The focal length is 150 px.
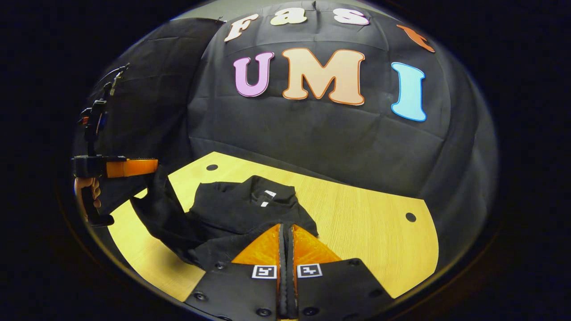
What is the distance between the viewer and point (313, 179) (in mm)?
568

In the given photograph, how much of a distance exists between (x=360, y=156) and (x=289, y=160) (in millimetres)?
360

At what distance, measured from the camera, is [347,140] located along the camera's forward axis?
1.913ft

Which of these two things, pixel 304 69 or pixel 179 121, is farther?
pixel 179 121

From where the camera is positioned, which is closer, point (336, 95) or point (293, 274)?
point (293, 274)

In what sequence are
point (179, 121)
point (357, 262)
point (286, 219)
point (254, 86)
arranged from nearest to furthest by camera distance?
point (357, 262) < point (286, 219) < point (254, 86) < point (179, 121)

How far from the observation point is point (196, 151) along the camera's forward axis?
1.090m

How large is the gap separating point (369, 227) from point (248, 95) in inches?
34.06

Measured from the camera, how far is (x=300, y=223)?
1.144ft

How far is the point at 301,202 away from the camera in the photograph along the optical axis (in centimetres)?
44.6

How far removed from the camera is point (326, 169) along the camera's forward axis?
69.2cm

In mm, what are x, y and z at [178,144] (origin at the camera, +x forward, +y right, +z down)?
(910, -805, -260)

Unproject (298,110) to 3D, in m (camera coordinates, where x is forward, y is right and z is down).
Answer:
(0.621, 0.076, -0.336)

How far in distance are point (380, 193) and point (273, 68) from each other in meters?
0.814

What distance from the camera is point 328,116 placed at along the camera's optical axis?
0.574 metres

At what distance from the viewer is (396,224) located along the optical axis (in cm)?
33.1

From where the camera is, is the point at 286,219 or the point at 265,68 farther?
the point at 265,68

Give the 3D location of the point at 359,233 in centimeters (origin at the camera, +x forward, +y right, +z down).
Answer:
(32.6, 20.7, 18.1)

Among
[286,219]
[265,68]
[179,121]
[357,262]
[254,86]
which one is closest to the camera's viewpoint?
[357,262]

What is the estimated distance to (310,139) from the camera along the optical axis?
0.662 m

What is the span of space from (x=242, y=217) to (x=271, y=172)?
0.979ft

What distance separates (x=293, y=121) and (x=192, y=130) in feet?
2.819

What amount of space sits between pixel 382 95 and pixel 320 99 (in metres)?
0.281
